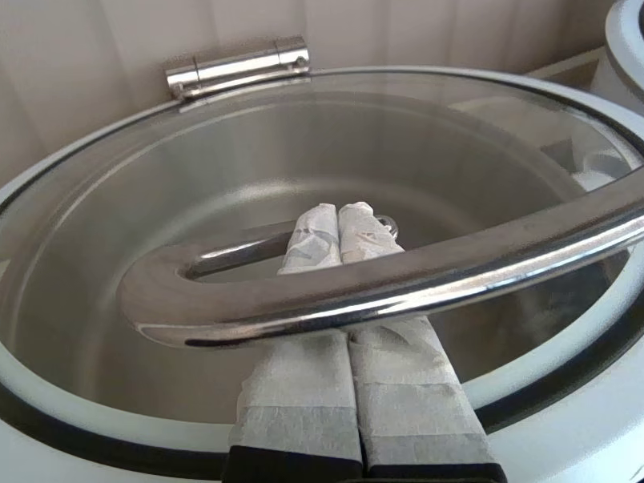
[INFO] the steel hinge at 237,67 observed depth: 0.417 meters.
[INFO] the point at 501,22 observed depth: 0.562 meters.
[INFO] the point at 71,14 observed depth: 0.362 meters.
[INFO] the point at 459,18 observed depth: 0.531 meters.
